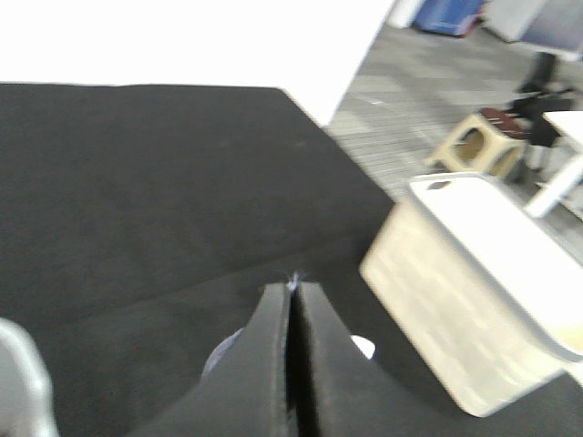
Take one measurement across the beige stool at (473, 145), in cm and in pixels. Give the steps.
Actual size ≈ 49.4 cm
Edges: (454, 128), (506, 175)
Apparent size = √((506 - 454)² + (175 - 128)²) = 70 px
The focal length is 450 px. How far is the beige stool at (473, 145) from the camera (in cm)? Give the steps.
Depth = focal length × actual size / apparent size = 450 × 49.4 / 70 = 317.6 cm
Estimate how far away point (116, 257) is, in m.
0.657
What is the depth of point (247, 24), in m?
1.180
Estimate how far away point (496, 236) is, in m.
0.874
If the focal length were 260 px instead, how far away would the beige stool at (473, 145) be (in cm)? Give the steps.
Depth = focal length × actual size / apparent size = 260 × 49.4 / 70 = 183.5 cm
